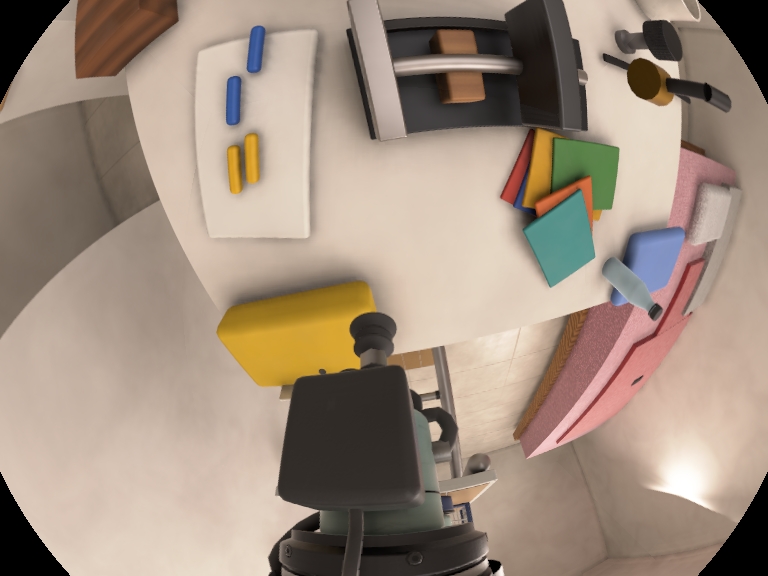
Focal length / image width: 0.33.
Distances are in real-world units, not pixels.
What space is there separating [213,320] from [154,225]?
0.56 meters

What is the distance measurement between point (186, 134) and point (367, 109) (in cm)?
20.2

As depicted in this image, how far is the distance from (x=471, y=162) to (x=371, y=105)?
13.9 centimetres

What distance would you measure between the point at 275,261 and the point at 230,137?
153 millimetres

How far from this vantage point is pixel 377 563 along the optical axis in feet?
0.10

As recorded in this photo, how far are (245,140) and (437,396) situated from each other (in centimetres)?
96.7

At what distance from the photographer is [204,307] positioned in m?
1.05

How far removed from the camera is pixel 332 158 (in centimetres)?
22.5

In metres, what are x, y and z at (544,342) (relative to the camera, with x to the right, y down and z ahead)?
(1.215, 0.412, 1.651)

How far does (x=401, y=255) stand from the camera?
0.29m

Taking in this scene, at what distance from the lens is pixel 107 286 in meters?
0.51

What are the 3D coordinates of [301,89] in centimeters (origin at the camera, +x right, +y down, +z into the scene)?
(-7.3, -17.6, 17.2)

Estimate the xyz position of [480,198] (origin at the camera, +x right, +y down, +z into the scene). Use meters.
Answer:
(0.105, -0.098, 0.255)

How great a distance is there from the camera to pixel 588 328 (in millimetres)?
1251

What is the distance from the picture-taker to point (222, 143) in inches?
7.49

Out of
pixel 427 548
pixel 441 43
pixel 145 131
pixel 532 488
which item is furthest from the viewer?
pixel 532 488

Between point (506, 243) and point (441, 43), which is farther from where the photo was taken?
point (506, 243)

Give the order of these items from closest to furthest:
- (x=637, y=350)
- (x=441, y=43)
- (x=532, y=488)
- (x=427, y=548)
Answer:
(x=427, y=548) < (x=441, y=43) < (x=637, y=350) < (x=532, y=488)

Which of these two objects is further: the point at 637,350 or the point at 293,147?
the point at 637,350

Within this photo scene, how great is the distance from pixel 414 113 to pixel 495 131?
0.09 metres

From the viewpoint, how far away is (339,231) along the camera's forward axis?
0.27 metres

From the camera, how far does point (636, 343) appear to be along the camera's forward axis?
3.327 feet

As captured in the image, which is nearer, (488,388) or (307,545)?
(307,545)
